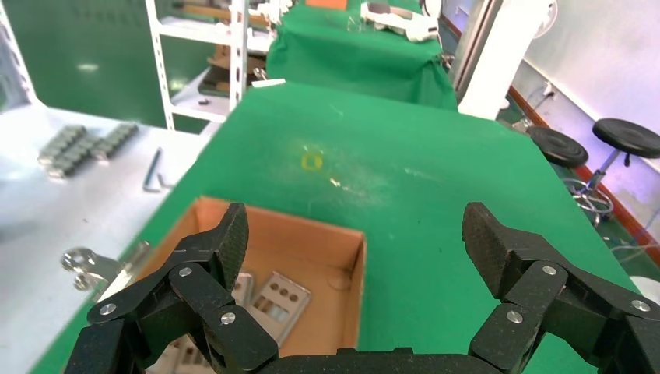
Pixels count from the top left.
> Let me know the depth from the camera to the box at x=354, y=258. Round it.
0.4m
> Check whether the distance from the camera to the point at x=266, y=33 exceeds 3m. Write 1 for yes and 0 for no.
0
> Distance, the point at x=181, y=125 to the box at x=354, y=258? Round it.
2.0m
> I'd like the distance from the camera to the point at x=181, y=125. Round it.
2.0m
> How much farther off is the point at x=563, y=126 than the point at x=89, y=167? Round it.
2.4m
